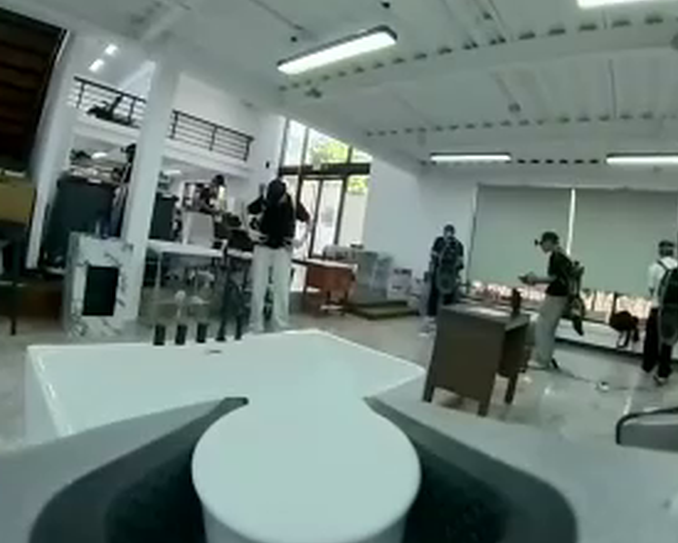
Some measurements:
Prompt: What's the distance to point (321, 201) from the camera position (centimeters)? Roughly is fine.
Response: 625 cm

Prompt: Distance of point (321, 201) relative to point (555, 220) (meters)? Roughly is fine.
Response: 3.91 m

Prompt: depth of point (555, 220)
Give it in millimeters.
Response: 5675 mm

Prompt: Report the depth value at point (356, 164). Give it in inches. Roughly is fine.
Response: 237 in

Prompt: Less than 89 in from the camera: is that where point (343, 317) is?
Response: nope

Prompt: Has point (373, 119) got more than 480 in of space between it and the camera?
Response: nope

